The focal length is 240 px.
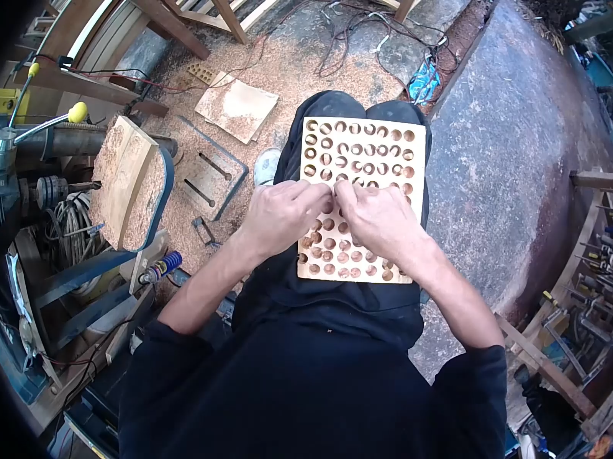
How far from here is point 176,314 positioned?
0.937ft

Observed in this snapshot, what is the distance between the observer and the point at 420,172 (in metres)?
0.29

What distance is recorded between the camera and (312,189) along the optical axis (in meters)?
0.27

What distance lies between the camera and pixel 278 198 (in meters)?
0.26

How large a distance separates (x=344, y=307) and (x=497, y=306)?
3.061 feet

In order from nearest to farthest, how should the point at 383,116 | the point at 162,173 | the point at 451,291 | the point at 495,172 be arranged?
the point at 451,291 → the point at 383,116 → the point at 162,173 → the point at 495,172

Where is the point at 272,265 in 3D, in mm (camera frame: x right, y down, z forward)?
(-53, 54, 358)

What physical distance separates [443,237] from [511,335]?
0.54 meters

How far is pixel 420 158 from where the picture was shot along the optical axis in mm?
288

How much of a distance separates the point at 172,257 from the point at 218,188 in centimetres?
35.0

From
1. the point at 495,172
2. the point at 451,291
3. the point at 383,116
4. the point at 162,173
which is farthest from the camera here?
the point at 495,172

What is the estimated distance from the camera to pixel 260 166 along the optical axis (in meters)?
0.74

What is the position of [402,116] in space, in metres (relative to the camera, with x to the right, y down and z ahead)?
(0.139, -0.170, 0.302)

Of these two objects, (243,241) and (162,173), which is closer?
(243,241)

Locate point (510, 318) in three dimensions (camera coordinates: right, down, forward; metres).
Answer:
(1.002, 0.465, 0.786)

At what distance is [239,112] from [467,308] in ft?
2.67

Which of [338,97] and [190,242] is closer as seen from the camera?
[338,97]

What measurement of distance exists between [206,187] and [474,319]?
82.3 cm

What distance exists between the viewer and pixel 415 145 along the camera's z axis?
0.29 metres

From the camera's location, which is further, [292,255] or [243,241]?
[292,255]

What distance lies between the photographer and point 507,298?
29.56 inches

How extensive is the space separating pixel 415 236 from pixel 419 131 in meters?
0.15

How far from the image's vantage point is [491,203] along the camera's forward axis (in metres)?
0.70
